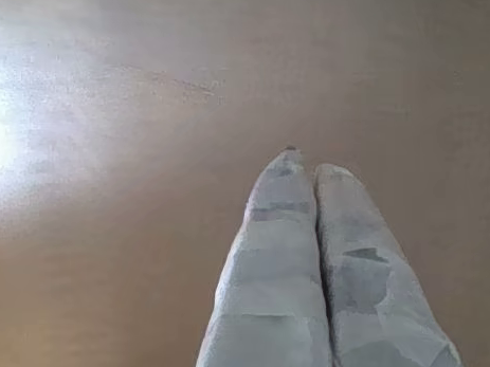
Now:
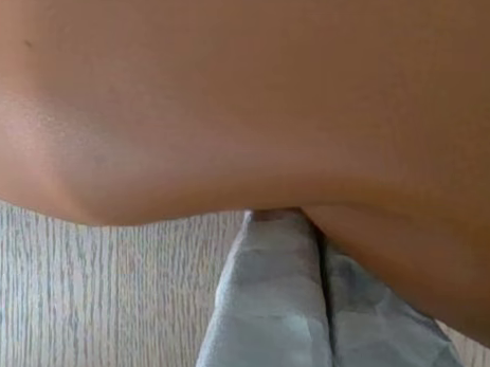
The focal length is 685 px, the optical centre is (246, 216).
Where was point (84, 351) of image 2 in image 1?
[333, 68]
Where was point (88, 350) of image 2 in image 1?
[338, 67]
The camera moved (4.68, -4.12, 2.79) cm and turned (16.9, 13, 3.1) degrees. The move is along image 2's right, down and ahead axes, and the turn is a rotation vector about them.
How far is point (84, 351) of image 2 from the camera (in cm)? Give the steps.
Match in image 1: (333, 68)
Lens distortion: small
With the camera's turn undone = (333, 68) rotated by (-16.9, -13, -3.1) degrees = (173, 273)
Shift in x = 173 − 84 = 89 px
Pixels from centre = 173 − 246 = -73 px
Depth = (focal length × move right − pixels from centre × move ahead) / shift = (685 × 4.68 − (-73) × 2.79) / 89 = (3205.8 − (-203.67)) / 89 = 3409.47 / 89 = 38.3 cm
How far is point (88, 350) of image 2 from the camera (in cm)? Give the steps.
Match in image 1: (338, 67)
Lens distortion: small
With the camera's turn undone = (338, 67) rotated by (-16.9, -13, -3.1) degrees = (178, 272)
Shift in x = 178 − 88 = 90 px
Pixels from centre = 178 − 246 = -68 px
Depth = (focal length × move right − pixels from centre × move ahead) / shift = (685 × 4.68 − (-68) × 2.79) / 90 = (3205.8 − (-189.72)) / 90 = 3395.52 / 90 = 37.7 cm
